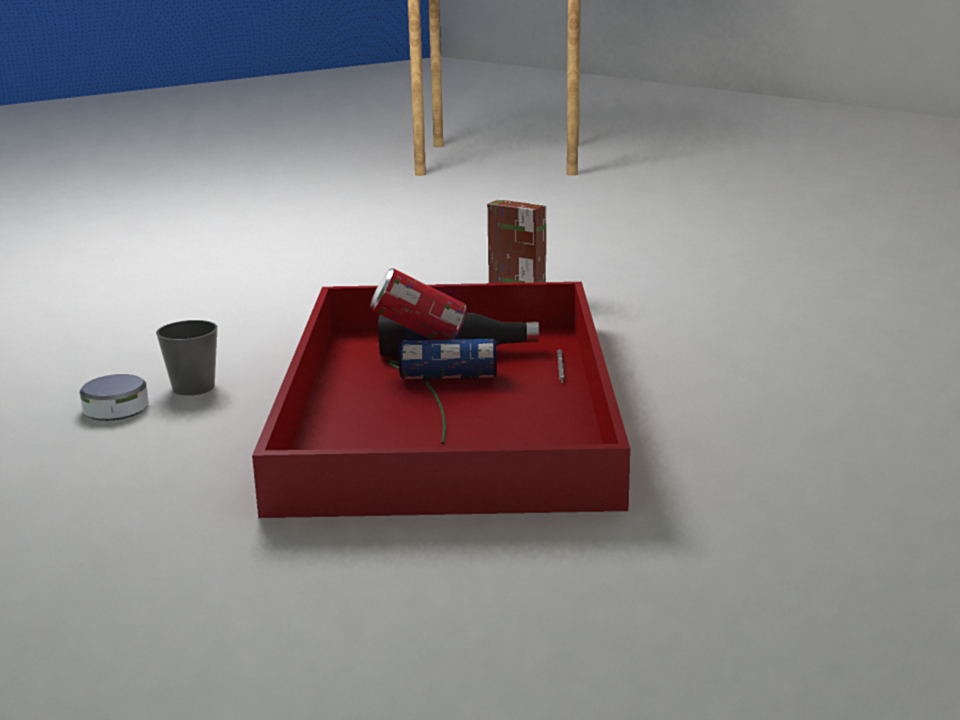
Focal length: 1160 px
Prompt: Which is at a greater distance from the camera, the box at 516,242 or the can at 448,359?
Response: box

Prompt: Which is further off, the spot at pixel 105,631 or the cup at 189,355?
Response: cup at 189,355

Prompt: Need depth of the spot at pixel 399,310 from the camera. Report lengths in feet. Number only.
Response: 5.2

